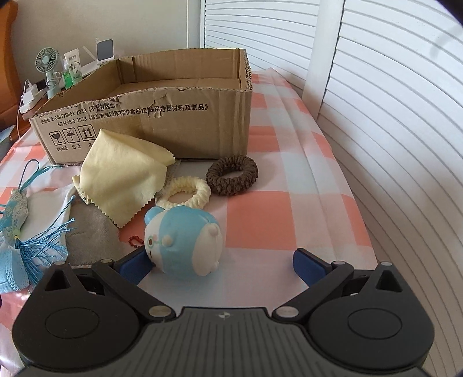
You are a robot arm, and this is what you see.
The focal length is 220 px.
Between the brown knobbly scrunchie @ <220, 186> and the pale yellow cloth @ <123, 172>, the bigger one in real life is the pale yellow cloth.
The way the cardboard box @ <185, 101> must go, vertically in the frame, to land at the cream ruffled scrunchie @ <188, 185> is down.
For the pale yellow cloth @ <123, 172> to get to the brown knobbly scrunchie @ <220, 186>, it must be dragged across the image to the right.
